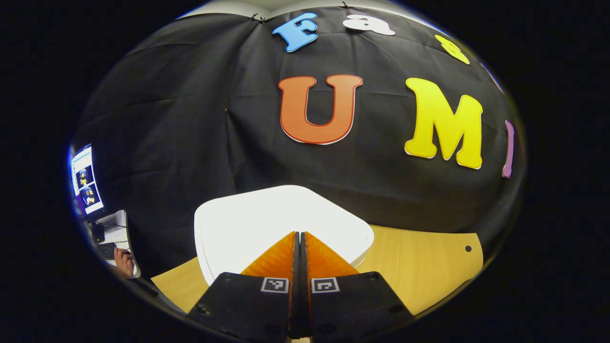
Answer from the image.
how far away is the spot at pixel x=208, y=97 from the spot at pixel x=413, y=169
Measure in centimetres. Tell me briefly. Approximately 89.3 centimeters.
From where the camera is, is the spot at pixel x=393, y=188 the more distant one compared to the spot at pixel x=208, y=97? no
depth check: the spot at pixel x=376, y=201 vs the spot at pixel x=259, y=267, which is farther
Answer in a sentence. The spot at pixel x=376, y=201 is more distant.
Compute the depth of the spot at pixel x=413, y=169 in camera coordinates. Measure in centimetres. Tell me briefly. Around 38.9 centimeters.
How far is the spot at pixel x=358, y=127 from where the picture was taken, in centimetres? Answer in a sentence. I'd estimate 43.5 centimeters.
